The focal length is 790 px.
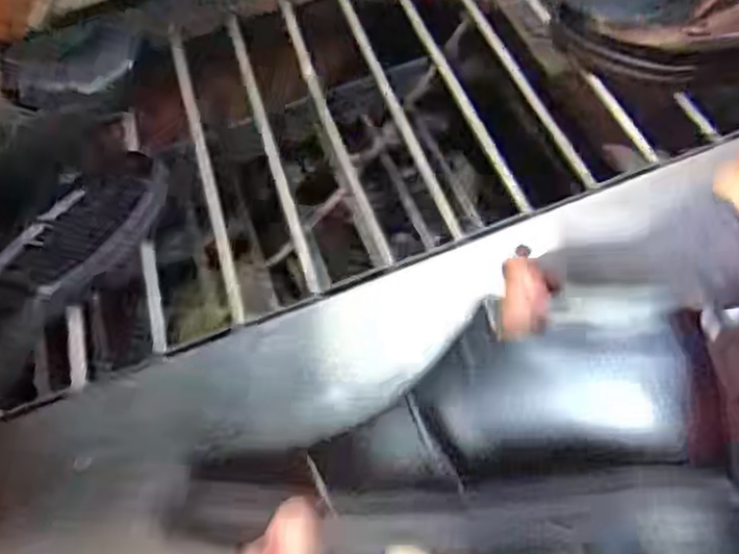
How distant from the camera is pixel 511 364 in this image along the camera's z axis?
0.394 metres

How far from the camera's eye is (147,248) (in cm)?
74.1

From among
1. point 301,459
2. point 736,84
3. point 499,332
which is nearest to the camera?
point 499,332

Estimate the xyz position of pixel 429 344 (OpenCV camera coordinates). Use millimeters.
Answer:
(47, 51, 615)

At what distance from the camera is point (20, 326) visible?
71.0 centimetres

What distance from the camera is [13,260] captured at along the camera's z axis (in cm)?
73.3

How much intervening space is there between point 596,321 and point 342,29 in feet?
2.201

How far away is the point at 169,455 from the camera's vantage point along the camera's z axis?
1.906 feet

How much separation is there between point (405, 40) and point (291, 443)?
58.4cm

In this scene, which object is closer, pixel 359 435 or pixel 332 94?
pixel 359 435

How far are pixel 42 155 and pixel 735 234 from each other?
1.973ft

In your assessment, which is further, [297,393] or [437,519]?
[297,393]

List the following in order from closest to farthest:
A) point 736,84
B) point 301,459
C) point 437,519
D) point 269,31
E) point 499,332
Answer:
point 437,519
point 499,332
point 301,459
point 736,84
point 269,31

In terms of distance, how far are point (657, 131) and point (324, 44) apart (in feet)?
1.433

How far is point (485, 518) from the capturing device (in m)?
0.359

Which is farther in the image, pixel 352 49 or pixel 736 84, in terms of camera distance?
pixel 352 49

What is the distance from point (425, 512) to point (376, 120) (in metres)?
0.738

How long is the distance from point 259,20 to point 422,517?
73.9cm

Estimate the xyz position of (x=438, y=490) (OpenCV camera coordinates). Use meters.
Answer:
(0.032, 0.096, 0.369)

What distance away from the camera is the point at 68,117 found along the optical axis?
76.6cm

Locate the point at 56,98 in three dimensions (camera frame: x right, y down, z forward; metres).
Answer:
(-0.287, -0.168, 0.763)

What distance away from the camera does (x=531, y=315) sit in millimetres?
400

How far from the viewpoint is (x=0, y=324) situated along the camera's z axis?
708 mm
